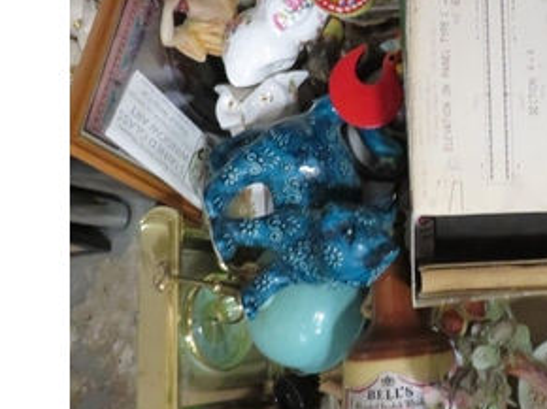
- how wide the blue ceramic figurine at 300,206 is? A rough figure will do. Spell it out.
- fourteen centimetres
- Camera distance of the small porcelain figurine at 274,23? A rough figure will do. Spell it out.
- eighty-five centimetres
